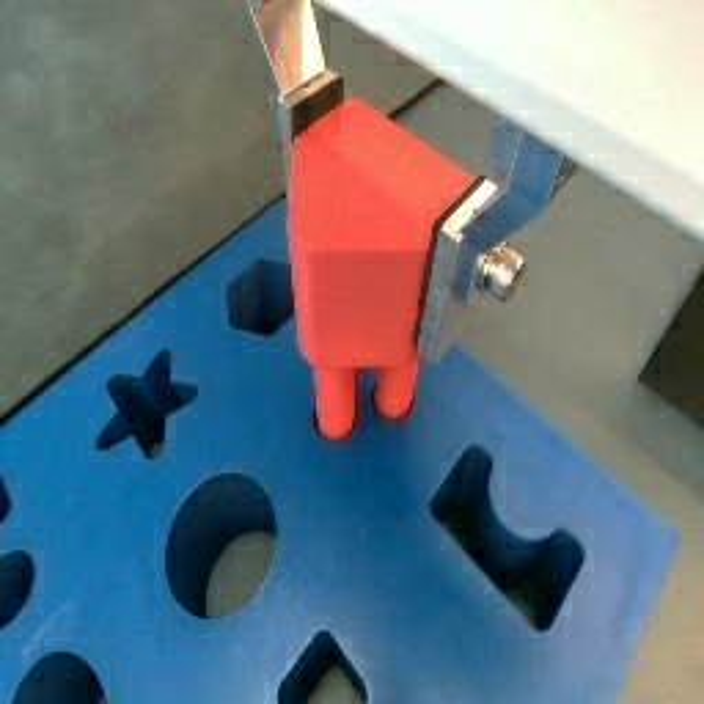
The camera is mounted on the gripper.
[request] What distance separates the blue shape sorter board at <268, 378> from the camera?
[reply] 7.9 inches.
